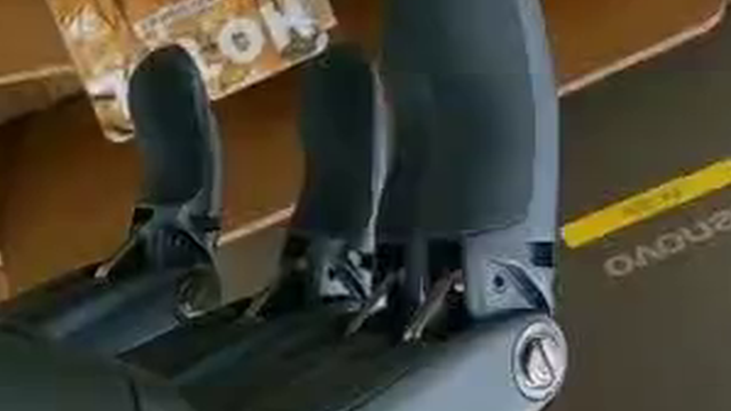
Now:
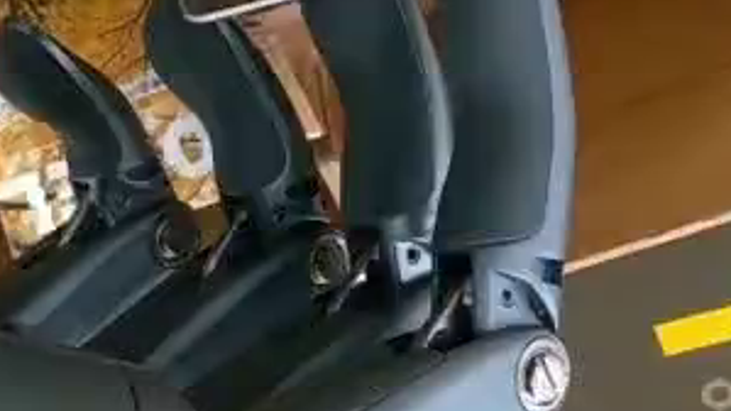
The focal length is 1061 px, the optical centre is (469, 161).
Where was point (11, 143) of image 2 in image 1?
[98, 50]
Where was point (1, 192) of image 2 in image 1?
[95, 87]
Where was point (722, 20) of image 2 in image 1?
out of view
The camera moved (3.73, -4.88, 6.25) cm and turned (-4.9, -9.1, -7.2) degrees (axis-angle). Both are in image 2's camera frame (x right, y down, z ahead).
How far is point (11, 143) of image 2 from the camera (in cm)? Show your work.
Same point in image 1: (98, 50)
Lens distortion: small
With the camera's turn undone = (98, 50) rotated by (4.9, 9.1, 7.2) degrees = (296, -71)
Shift in x = 296 - 11 = 285 px
Pixels from centre = 296 - 469 = -173 px
Depth = (focal length * move right - pixels from centre * move ahead) / shift = (1061 * 3.73 - (-173) * 6.25) / 285 = (3957.53 - (-1081.25)) / 285 = 5038.78 / 285 = 17.7 cm
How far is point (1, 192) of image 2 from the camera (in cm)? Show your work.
Same point in image 1: (95, 87)
Lens distortion: small
With the camera's turn undone = (95, 87) rotated by (4.9, 9.1, 7.2) degrees = (290, -35)
Shift in x = 290 - 1 = 289 px
Pixels from centre = 290 - 469 = -179 px
Depth = (focal length * move right - pixels from centre * move ahead) / shift = (1061 * 3.73 - (-179) * 6.25) / 289 = (3957.53 - (-1118.75)) / 289 = 5076.28 / 289 = 17.6 cm
